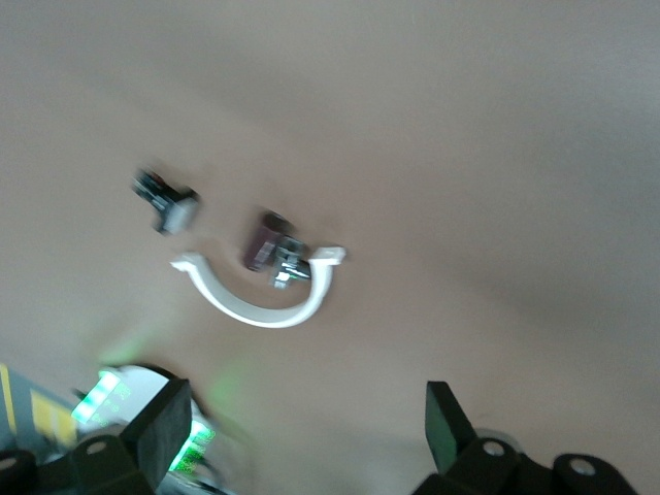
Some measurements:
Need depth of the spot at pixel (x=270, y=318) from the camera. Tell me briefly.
Roughly 466 mm from the viewpoint.
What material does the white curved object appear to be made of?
Smooth, probably rigid plastic
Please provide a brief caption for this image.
Gripper view of small parts on a pale surface
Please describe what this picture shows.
The picture shows a white curved piece and several small dark and metallic parts on a pale surface, with dark gripper fingers at the bottom and a device with glowing green lights at the lower left.
